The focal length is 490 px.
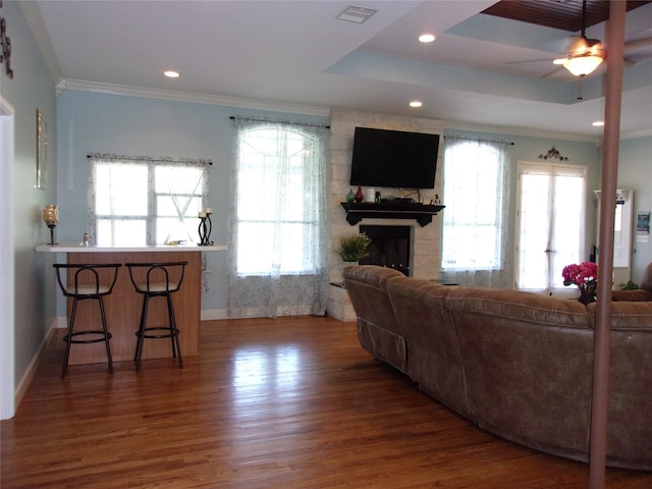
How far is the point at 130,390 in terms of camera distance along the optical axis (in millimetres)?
3854

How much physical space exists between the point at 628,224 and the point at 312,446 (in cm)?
752

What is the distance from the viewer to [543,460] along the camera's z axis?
9.21 ft

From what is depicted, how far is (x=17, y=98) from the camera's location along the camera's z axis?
3.54 m

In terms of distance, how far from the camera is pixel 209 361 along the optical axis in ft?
15.4

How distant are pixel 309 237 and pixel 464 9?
376 centimetres

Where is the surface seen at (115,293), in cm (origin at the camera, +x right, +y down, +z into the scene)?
(-196, 46, 459)

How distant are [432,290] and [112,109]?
4.81m

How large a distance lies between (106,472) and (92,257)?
240 centimetres

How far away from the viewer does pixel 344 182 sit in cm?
710

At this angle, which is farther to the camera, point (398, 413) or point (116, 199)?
point (116, 199)

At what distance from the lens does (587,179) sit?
8.74 m

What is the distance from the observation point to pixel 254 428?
10.6 feet

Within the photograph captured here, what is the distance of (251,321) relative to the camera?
6562mm

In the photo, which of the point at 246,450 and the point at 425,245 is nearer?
the point at 246,450

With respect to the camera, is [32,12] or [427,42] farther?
[427,42]

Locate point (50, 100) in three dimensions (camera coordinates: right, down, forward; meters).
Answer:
(-3.00, -1.57, 5.36)

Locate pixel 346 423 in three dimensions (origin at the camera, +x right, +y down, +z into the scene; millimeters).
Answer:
(140, 1202, 3311)

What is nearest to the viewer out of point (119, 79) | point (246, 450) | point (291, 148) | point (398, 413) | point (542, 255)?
point (246, 450)

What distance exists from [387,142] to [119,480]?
5.67 m

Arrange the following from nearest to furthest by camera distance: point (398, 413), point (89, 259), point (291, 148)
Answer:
point (398, 413)
point (89, 259)
point (291, 148)

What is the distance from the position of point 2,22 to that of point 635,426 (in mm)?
4210

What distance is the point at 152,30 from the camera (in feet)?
13.7
